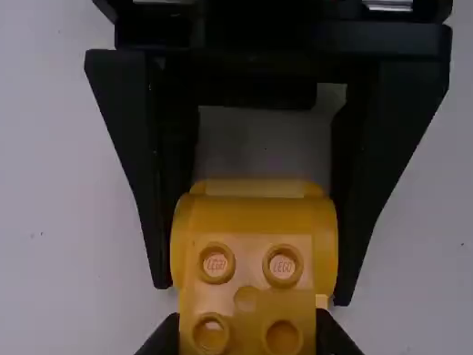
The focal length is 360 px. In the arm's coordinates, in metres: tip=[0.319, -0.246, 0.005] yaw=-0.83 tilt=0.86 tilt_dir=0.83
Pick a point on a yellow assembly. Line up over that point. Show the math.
Yellow assembly: at (247, 295)
Going straight down, the gripper lands at: (247, 331)
Offset right in the picture ~ 0.000 m
Offset up in the picture ~ 0.008 m
Picture right, in the arm's axes = (cos(yaw), sin(yaw)) = (cos(-0.83), sin(-0.83)) = (0.675, -0.738)
Picture up, in the arm's axes = (-sin(yaw), cos(yaw)) = (0.738, 0.675)
Move = offset right * picture right + offset up * picture up = 0.000 * (0.675, -0.738) + 0.008 * (0.738, 0.675) = (0.006, 0.005) m
Goal = tip + move = (0.319, -0.246) + (0.006, 0.005) = (0.325, -0.241) m
Distance to move = sqrt(0.006**2 + 0.005**2) = 0.008 m
Lined up already (within 0.02 m)? 0.008 < 0.02, so yes
